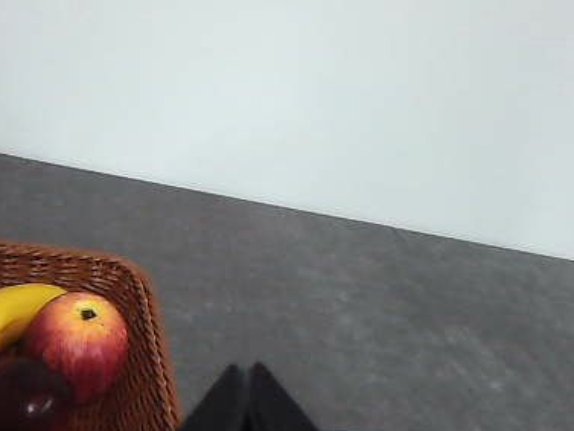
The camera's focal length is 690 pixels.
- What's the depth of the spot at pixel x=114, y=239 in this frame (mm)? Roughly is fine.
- approx. 684 mm
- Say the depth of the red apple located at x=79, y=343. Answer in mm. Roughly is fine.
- approx. 447 mm
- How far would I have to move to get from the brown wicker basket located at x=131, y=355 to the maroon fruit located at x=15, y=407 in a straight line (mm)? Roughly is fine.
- approx. 110 mm
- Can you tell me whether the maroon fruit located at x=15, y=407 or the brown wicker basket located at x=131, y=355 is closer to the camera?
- the maroon fruit
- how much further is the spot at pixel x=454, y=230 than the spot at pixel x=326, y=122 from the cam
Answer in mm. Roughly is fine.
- approx. 158 mm
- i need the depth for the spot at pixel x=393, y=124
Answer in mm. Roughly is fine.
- approx. 852 mm
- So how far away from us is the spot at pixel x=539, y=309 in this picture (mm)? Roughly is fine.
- approx. 923 mm
